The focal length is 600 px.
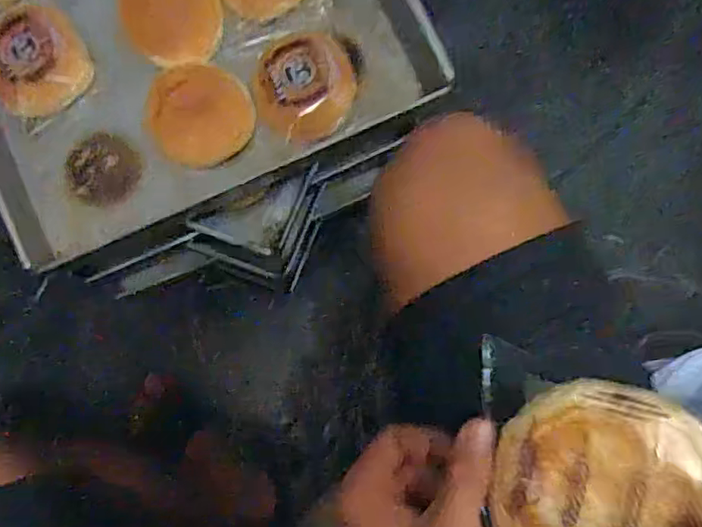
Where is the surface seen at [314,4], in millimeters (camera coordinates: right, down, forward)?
(-38, -251, 595)

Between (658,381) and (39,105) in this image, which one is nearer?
(39,105)

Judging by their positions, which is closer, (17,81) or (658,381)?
(17,81)

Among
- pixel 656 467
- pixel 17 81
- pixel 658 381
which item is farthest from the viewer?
pixel 658 381

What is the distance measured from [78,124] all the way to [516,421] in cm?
48.3

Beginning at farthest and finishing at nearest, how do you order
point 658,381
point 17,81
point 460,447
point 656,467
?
1. point 658,381
2. point 17,81
3. point 460,447
4. point 656,467

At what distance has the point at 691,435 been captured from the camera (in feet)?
0.921

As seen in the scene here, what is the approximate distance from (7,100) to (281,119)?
26.1 cm

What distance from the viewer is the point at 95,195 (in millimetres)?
563

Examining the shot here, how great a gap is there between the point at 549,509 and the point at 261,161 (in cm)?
39.1

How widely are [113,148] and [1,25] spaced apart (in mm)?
155

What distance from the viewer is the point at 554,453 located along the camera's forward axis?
28.9 cm

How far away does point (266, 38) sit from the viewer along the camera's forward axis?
58.6cm

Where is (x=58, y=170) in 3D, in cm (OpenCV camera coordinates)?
(-28.1, -9.0, 55.1)

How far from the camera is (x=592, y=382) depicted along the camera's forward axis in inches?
11.64

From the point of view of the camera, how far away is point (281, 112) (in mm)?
557

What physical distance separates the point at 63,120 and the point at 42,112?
21 mm

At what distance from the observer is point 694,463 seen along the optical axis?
0.910ft

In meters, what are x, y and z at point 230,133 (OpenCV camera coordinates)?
(-0.114, -0.122, 0.557)

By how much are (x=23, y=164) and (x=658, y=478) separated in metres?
0.551

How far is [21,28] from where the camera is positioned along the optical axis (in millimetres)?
553

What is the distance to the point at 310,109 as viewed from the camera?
0.554 metres

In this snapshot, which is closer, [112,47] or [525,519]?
[525,519]
